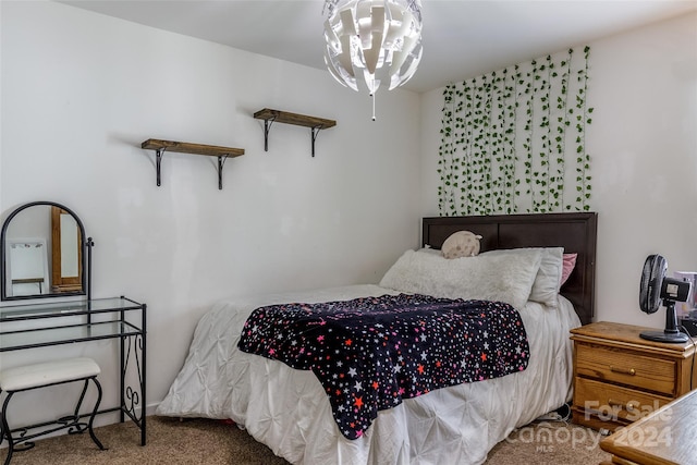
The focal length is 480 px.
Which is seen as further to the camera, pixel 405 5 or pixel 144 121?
pixel 144 121

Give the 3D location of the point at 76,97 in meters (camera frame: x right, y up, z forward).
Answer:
(-1.51, 0.75, 2.66)

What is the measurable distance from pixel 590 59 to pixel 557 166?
27.8 inches

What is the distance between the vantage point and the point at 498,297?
2756mm

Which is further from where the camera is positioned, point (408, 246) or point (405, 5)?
point (408, 246)

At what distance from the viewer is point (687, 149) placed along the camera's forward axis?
270 cm

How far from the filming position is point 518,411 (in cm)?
250

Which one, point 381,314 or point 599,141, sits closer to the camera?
point 381,314

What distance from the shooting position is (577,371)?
107 inches

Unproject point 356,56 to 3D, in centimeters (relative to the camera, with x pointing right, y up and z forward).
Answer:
(3, 74, 200)

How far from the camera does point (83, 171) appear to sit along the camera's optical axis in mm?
2680

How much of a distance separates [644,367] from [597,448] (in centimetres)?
47

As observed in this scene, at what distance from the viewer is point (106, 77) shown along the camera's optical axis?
9.02 feet

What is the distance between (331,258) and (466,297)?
1.16m

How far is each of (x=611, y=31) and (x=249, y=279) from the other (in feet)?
9.13

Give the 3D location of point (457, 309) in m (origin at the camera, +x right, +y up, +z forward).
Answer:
(0.58, -0.41, 2.52)

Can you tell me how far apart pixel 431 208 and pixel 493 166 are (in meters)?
0.69

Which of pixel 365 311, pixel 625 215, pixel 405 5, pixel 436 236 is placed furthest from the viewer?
pixel 436 236

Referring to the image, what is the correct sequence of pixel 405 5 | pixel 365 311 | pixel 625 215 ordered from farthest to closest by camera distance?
1. pixel 625 215
2. pixel 365 311
3. pixel 405 5

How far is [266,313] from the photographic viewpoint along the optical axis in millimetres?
2453

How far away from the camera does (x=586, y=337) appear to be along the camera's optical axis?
8.77 feet

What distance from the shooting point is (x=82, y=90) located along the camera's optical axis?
2.68 meters

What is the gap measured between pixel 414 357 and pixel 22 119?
2333 mm
